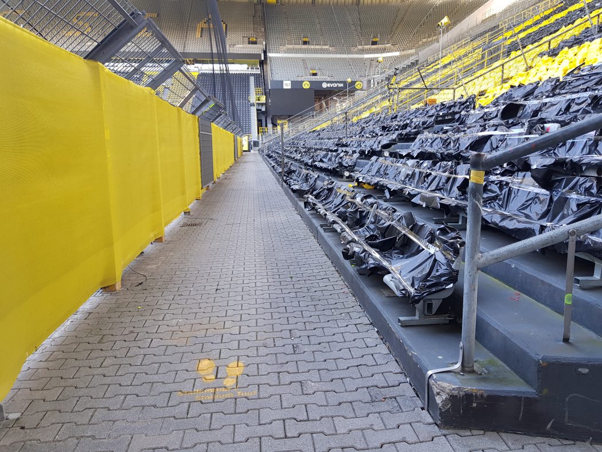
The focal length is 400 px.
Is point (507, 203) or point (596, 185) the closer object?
point (596, 185)

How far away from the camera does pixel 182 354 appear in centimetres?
280

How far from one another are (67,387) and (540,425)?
2628mm

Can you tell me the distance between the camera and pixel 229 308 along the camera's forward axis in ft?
11.8

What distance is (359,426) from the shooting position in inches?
80.0

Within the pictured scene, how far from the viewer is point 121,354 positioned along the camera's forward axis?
9.21ft

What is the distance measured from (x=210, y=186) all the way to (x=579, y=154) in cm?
1180

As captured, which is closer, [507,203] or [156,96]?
[507,203]

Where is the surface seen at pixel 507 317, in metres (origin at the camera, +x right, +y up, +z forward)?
(1.19, -0.53, 2.28)

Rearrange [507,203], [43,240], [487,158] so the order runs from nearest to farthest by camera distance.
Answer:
1. [487,158]
2. [43,240]
3. [507,203]

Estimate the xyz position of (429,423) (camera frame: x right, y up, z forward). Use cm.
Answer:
(66, -101, 204)

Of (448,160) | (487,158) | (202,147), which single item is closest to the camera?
(487,158)

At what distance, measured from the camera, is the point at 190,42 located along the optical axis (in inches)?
1928

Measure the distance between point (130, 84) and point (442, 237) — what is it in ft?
12.8

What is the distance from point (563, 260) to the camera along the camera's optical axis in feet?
8.77

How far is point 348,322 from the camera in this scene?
3260mm

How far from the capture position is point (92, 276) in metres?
3.55

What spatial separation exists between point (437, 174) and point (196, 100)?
266 inches

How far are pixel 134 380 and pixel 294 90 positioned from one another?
152 ft

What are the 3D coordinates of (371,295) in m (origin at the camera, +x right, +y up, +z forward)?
(0.57, -0.57, 3.25)

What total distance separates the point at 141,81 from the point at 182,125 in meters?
2.52

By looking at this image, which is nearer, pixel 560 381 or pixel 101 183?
pixel 560 381

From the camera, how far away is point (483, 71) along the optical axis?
1384cm
